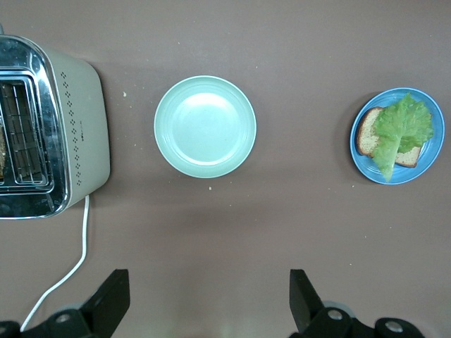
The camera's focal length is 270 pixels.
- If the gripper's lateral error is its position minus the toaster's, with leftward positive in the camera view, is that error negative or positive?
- negative
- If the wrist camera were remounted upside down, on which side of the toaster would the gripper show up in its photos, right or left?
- left
